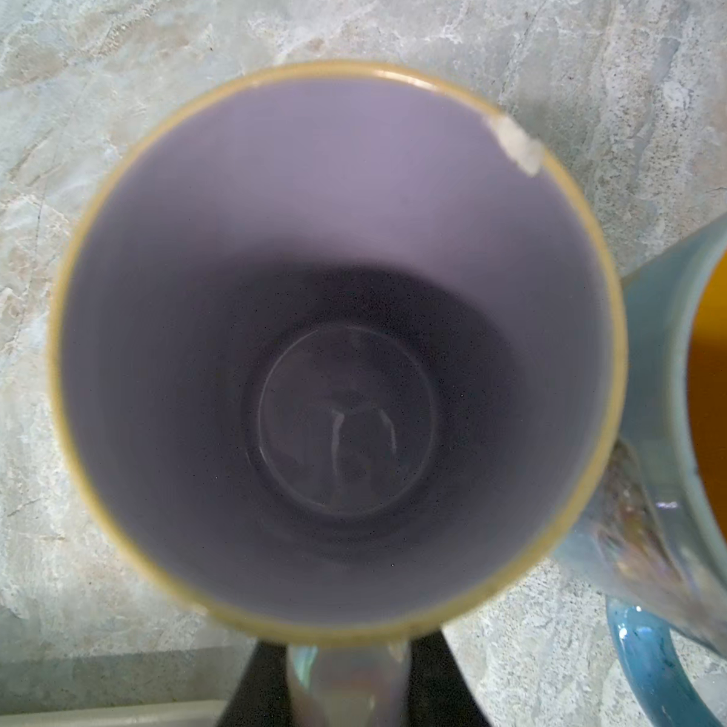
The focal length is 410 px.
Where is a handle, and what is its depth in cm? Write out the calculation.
Location: (665, 675)
Opposite edges: (628, 681), (677, 654)
Size in pixels = sqrt((677 - 628)^2 + (681 - 654)^2) = 56 px
Physical size: about 1.9 cm
Depth = focal length * physical size / size in pixels = 410 * 1.9 / 56 = 13.9 cm
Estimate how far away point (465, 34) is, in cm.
21.3
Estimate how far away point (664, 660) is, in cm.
13.3
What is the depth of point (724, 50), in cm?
21.1
